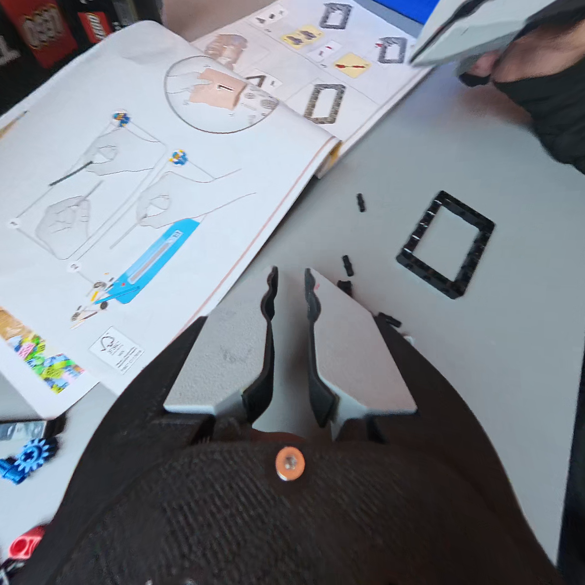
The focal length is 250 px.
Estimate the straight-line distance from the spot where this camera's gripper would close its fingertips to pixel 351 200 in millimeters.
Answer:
100

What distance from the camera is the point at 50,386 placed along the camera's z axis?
13.4 cm

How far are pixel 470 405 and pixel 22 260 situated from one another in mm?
303

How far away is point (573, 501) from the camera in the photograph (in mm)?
156

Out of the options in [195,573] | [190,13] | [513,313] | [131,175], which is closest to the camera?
[195,573]

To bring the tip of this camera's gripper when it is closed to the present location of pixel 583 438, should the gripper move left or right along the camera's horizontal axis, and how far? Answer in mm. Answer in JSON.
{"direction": "right", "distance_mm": 202}

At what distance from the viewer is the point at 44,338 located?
14.2cm

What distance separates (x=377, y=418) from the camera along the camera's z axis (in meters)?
0.06

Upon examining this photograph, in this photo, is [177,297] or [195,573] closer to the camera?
[195,573]

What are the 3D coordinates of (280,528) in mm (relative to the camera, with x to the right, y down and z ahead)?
(-2, 40, 42)

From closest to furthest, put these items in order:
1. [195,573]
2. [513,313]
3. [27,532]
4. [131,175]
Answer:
[195,573], [27,532], [131,175], [513,313]

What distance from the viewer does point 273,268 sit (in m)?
0.13

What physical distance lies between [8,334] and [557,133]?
0.49m

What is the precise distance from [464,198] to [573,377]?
165 millimetres

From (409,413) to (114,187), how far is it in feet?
0.69

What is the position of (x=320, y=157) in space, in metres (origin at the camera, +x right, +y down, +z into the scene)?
(0.020, -0.098, 0.177)

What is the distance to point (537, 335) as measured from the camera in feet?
0.62

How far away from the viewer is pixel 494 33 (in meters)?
0.16

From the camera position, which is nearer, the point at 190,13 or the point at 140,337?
the point at 140,337

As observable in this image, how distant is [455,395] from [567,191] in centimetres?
33.2

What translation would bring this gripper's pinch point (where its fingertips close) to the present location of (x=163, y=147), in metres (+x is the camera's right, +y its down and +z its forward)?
(-0.091, -0.087, 0.020)

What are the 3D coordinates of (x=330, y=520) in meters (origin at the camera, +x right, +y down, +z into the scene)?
(0.007, 0.040, 0.043)

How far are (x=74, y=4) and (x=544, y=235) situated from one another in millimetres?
448

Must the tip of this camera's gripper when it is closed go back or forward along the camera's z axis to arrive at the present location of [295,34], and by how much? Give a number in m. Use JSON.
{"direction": "forward", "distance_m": 0.123}

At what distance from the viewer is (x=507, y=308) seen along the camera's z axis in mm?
195

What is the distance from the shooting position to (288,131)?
18.0cm

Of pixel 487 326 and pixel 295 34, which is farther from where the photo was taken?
pixel 295 34
